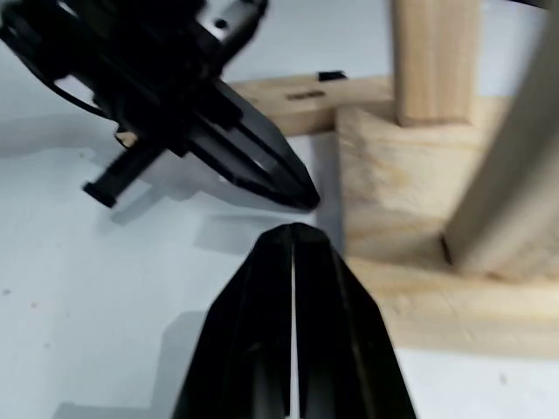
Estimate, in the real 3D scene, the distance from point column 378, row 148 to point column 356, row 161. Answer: 0.015 meters
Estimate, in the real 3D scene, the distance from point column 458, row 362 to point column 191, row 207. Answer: 0.141 meters
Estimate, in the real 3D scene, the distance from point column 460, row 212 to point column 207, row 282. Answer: 0.102 meters
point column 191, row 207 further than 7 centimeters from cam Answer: Yes
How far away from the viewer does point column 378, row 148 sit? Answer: 0.134 meters
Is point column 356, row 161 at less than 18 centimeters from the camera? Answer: Yes
